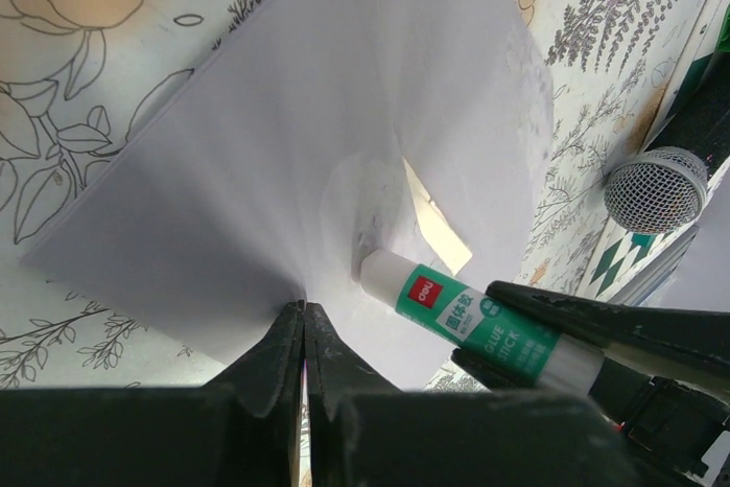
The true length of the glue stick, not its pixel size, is 0.077 m.
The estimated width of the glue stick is 0.018 m.
